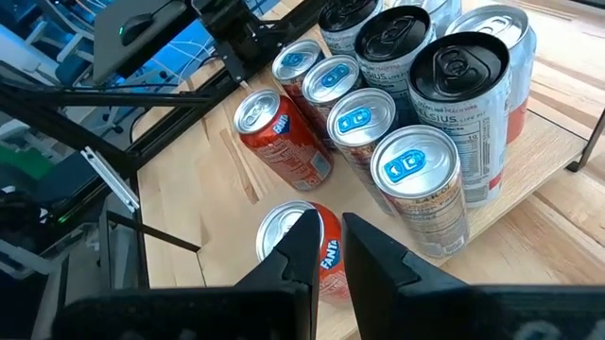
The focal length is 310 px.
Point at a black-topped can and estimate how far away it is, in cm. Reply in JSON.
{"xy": [460, 66], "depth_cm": 17.8}
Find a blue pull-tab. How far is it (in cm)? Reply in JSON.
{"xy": [408, 163], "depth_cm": 18.7}
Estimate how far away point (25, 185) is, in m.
1.506
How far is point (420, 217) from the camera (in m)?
0.200
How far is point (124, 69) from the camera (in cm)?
91.5
